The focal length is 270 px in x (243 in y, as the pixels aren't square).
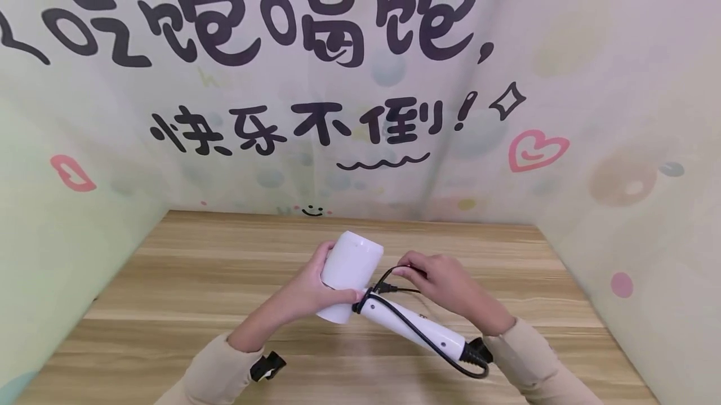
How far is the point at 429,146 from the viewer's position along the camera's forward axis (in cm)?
55.9

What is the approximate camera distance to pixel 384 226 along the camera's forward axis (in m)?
0.721

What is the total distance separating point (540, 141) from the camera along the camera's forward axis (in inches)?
22.76

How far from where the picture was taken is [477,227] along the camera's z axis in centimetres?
75.5

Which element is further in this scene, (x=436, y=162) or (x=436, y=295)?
(x=436, y=162)

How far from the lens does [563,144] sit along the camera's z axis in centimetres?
57.9

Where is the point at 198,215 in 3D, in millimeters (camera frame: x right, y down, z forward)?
(-420, 36, 694)

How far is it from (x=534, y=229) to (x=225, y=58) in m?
0.853

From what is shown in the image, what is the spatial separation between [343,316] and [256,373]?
113mm

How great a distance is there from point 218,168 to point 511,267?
0.716 metres

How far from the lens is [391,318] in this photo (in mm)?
319

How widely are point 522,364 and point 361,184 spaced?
1.488 feet

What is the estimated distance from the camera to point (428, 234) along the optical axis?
2.348 feet

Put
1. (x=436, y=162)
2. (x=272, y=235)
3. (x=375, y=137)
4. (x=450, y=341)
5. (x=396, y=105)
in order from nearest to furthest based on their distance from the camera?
(x=450, y=341) → (x=396, y=105) → (x=375, y=137) → (x=436, y=162) → (x=272, y=235)

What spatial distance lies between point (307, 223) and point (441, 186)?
1.178 ft

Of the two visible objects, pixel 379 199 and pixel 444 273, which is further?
pixel 379 199

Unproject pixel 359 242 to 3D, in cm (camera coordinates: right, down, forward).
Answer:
(-0.3, 5.6, 34.0)

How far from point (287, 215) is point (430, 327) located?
51.0cm

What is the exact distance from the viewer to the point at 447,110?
0.503m

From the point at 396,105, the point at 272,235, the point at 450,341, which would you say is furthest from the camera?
the point at 272,235

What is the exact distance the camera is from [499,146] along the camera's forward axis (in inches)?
23.22

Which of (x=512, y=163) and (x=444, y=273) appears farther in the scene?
(x=512, y=163)

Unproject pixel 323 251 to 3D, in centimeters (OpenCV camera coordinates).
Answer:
(-5.1, 7.3, 35.8)
